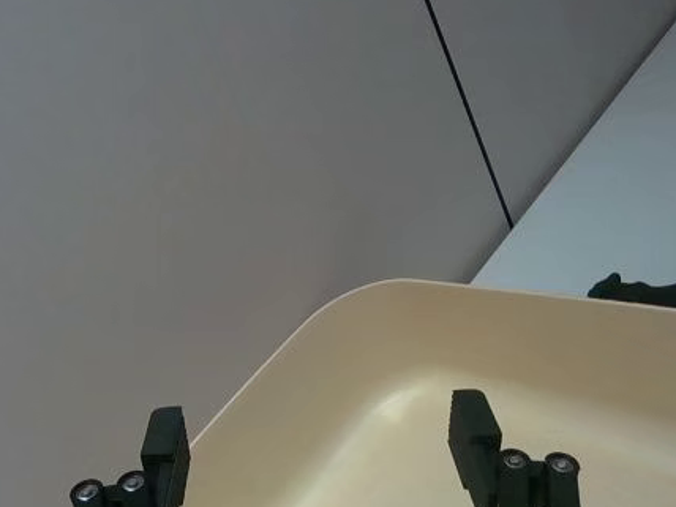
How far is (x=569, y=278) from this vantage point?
0.406 meters

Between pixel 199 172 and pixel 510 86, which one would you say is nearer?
pixel 199 172

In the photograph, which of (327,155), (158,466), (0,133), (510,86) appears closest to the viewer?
(158,466)

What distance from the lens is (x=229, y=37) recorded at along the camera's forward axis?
0.958 ft

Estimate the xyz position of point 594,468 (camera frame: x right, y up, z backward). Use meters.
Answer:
(0.118, -0.099, -0.289)

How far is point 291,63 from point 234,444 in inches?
7.56

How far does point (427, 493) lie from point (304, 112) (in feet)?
0.669

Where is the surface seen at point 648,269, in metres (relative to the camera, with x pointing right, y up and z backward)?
(0.188, -0.010, -0.393)

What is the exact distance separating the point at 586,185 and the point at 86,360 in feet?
1.258

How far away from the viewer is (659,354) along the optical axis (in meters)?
0.270

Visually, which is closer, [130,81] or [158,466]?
[158,466]

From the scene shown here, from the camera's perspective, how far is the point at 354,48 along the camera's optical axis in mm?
355

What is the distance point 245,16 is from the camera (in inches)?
11.68

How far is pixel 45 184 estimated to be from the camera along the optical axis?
0.236m

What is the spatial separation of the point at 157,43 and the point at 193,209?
2.88 inches

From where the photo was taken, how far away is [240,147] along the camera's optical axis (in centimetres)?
30.5

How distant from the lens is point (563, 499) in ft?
0.440

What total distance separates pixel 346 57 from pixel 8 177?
19.5 centimetres

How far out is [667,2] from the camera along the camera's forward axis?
67.6 cm

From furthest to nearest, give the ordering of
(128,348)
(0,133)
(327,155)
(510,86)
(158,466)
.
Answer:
(510,86)
(327,155)
(128,348)
(0,133)
(158,466)

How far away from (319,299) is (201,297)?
83mm

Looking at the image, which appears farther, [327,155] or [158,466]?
[327,155]

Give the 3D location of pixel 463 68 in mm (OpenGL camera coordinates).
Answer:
(83, 123, -434)
